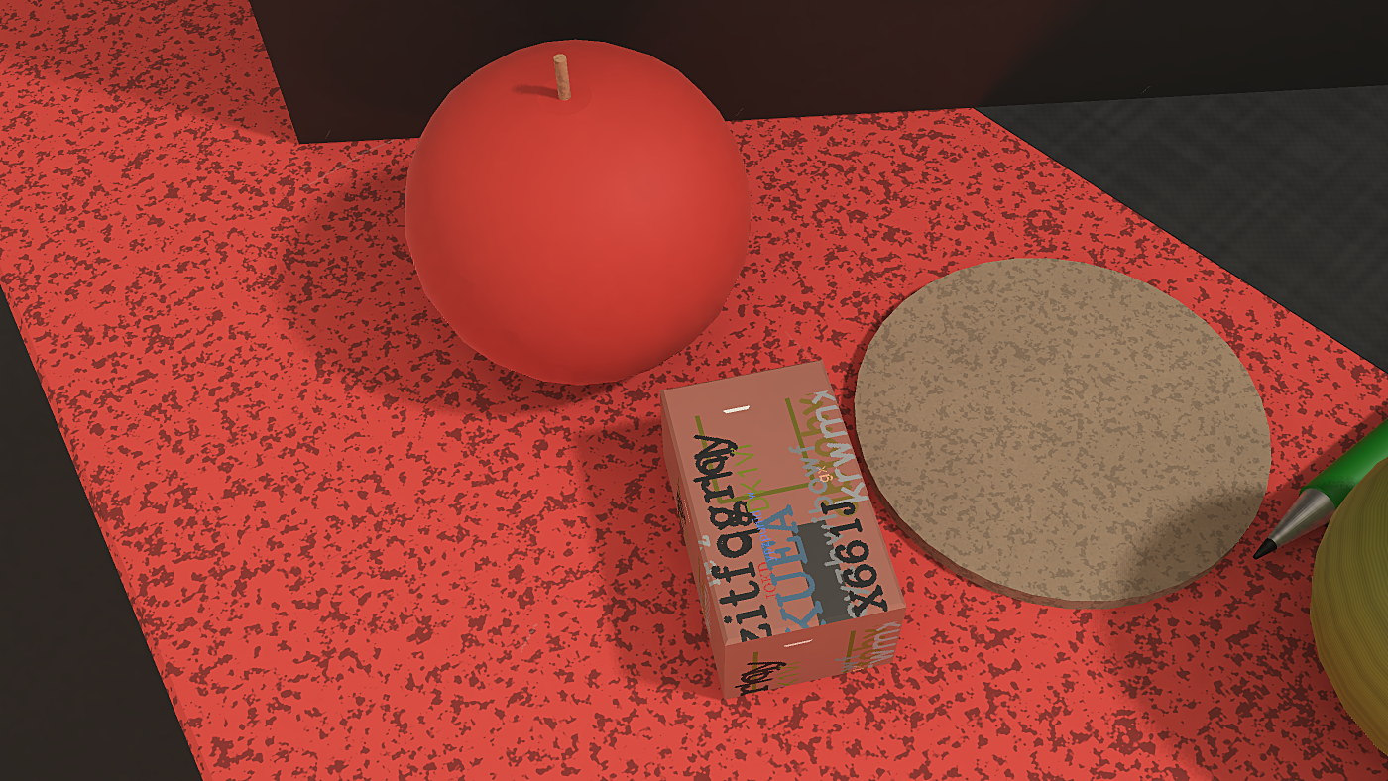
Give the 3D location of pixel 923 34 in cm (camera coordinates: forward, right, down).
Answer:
(35.5, 5.9, -9.2)

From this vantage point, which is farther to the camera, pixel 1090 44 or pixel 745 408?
pixel 1090 44

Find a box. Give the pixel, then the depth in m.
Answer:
[779, 529], 0.272 m

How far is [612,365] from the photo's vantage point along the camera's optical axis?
0.29 m

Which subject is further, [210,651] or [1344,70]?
[1344,70]

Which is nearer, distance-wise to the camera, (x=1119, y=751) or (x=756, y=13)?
(x=1119, y=751)

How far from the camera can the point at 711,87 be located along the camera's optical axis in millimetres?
366

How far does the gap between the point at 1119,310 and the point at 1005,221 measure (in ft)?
0.13

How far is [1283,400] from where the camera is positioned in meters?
0.32

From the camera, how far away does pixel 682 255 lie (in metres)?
0.28

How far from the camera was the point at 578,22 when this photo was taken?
1.132ft

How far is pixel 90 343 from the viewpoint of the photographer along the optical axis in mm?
336

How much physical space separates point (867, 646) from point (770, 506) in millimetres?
34

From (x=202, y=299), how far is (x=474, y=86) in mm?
102

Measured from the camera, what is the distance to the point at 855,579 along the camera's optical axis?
0.872 ft

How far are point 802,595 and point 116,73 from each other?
26.0cm

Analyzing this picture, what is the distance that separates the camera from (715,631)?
0.893 ft

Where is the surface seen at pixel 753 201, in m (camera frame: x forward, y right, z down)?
(0.359, 0.016, -0.049)
